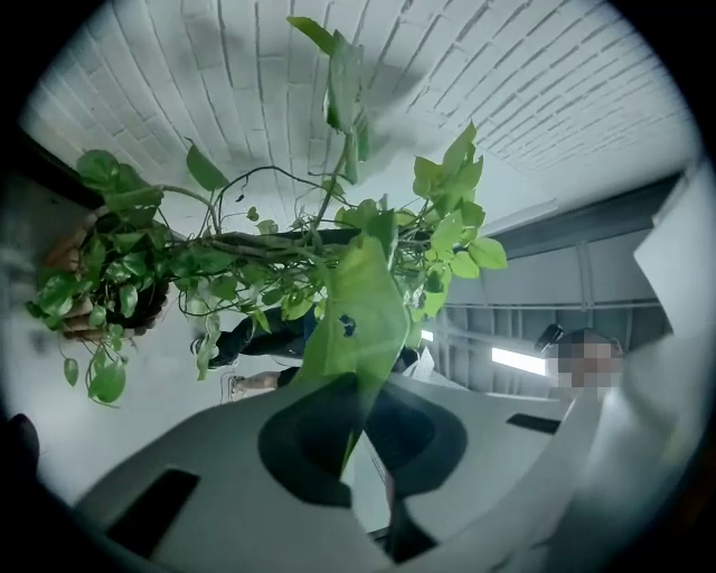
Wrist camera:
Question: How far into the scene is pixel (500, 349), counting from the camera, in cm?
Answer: The camera is separated from pixel (500, 349) by 186.2 cm.

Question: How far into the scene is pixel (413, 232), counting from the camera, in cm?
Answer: The camera is separated from pixel (413, 232) by 52.2 cm.

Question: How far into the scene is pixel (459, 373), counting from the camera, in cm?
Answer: The camera is separated from pixel (459, 373) by 306.0 cm.

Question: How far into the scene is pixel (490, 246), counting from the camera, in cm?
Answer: The camera is separated from pixel (490, 246) by 53.5 cm.

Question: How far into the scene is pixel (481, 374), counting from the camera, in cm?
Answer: The camera is separated from pixel (481, 374) by 251.4 cm.

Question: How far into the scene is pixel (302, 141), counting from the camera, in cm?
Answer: The camera is separated from pixel (302, 141) by 43.8 cm.

